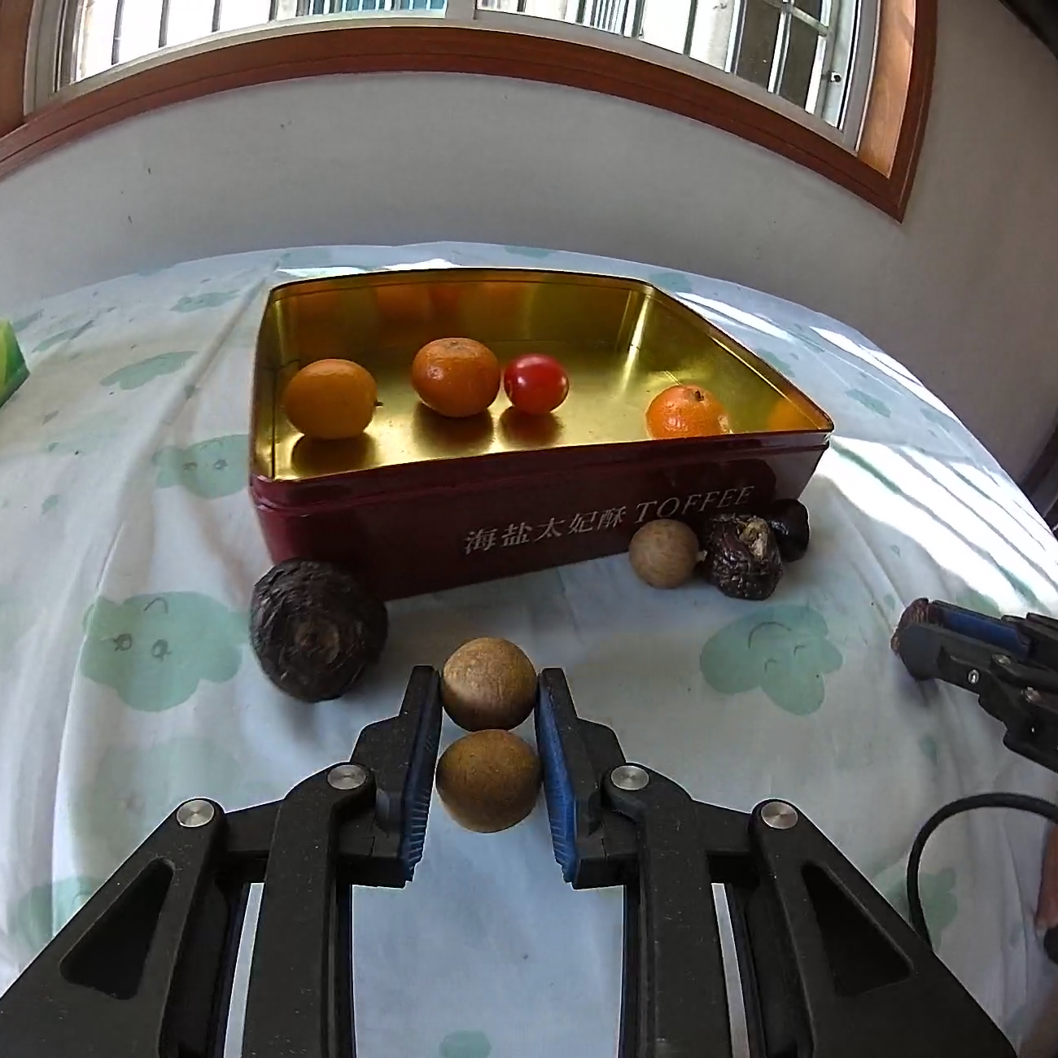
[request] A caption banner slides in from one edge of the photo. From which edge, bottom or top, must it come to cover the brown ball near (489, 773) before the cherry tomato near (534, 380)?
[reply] Bottom.
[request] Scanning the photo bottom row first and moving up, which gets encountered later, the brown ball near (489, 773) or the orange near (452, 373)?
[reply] The orange.
